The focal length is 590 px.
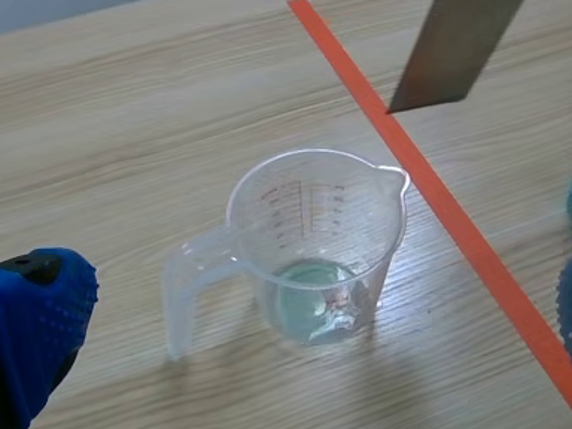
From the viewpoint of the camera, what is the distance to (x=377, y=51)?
53.2 centimetres

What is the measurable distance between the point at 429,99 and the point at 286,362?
17.0 cm

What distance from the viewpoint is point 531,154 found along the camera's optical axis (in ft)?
1.46

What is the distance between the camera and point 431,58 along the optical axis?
25.7 centimetres

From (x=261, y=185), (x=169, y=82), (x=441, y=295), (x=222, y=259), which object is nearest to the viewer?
(x=222, y=259)

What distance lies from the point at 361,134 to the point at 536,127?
138 millimetres

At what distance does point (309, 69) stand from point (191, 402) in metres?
0.31

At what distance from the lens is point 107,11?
0.58m

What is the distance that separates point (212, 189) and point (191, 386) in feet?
0.50

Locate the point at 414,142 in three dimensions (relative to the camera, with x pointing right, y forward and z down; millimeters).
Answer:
(100, 457, -56)

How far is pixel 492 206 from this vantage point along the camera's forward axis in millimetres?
414

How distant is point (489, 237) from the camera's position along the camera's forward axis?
1.304ft

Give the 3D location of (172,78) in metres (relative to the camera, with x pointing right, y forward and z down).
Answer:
(-0.099, 0.516, -0.118)

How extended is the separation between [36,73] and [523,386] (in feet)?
1.53

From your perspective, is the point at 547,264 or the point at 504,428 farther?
the point at 547,264

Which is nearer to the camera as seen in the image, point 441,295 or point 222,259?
point 222,259

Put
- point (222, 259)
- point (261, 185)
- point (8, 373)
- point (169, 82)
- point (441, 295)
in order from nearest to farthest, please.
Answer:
point (8, 373) → point (222, 259) → point (261, 185) → point (441, 295) → point (169, 82)

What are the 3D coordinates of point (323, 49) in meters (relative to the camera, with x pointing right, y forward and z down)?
(0.034, 0.535, -0.148)

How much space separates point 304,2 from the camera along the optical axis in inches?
23.01

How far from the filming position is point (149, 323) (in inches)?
14.32

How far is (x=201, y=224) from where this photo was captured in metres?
0.41

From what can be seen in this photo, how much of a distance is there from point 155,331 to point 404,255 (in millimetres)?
169

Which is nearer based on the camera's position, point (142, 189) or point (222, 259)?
point (222, 259)
